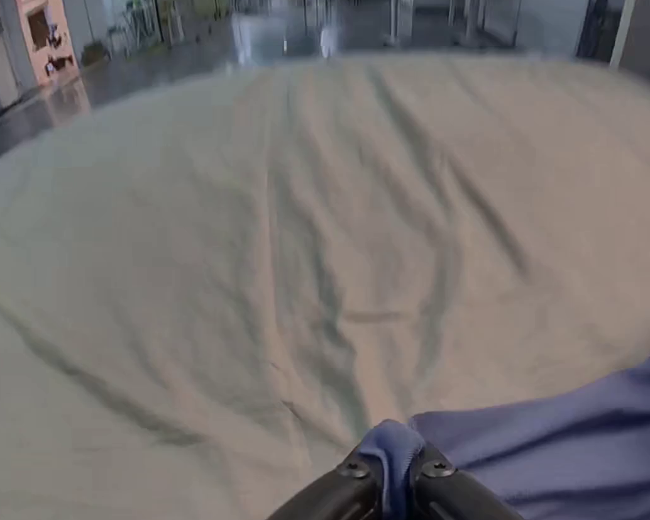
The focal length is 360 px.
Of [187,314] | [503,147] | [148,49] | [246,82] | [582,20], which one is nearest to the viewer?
[187,314]

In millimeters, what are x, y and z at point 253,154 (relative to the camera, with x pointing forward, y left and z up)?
(425, 90, 127)

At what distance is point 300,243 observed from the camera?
0.305 meters

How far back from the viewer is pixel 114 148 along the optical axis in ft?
1.730

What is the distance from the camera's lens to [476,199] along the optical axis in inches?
12.87

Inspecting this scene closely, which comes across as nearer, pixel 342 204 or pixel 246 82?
pixel 342 204

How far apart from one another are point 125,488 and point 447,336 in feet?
0.770

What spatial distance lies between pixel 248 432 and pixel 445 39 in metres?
3.980

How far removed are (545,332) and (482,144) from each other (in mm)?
282

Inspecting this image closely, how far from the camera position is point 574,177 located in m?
0.352

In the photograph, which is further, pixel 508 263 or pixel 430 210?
pixel 430 210

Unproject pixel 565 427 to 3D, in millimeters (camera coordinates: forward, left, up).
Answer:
(152, -130, -93)

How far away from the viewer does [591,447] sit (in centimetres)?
14.3

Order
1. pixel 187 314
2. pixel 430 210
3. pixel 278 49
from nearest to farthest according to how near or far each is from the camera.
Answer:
pixel 187 314 < pixel 430 210 < pixel 278 49

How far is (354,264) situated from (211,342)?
4.83 inches

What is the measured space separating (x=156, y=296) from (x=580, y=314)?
13.37 inches

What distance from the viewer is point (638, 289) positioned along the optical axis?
230mm

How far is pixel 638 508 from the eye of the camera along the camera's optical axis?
0.110 meters

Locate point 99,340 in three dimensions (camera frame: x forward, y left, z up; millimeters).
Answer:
(254, 187, -60)

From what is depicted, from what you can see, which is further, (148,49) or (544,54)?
(148,49)

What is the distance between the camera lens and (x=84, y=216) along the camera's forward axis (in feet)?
1.279

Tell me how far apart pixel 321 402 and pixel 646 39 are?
49.97 inches

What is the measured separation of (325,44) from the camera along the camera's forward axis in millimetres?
3136
